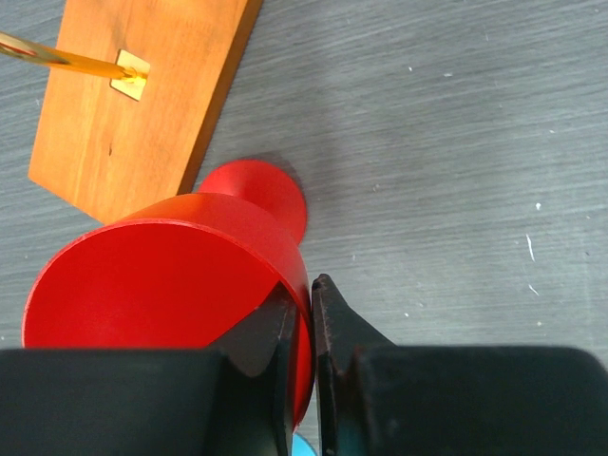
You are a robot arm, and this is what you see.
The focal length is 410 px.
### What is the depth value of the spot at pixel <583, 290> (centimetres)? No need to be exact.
around 23 cm

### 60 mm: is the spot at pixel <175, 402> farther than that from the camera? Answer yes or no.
no

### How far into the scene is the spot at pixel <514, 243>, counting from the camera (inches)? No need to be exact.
around 9 in

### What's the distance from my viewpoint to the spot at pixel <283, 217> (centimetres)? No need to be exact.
around 25 cm

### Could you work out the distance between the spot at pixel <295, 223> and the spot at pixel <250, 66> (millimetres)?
around 105 mm

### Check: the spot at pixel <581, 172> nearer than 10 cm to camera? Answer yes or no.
no

